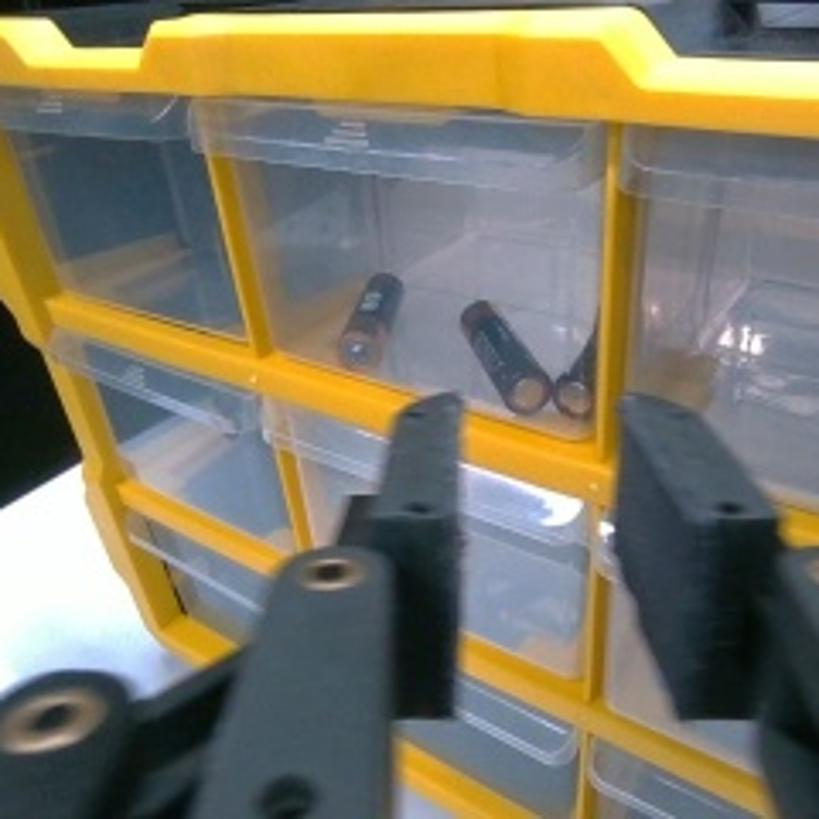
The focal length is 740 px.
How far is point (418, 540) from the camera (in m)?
0.082
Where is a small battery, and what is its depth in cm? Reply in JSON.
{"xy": [575, 383], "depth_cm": 18.5}
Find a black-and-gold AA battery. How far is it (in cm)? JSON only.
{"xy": [510, 366], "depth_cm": 19.4}
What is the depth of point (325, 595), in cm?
7.1
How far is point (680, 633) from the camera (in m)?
0.083
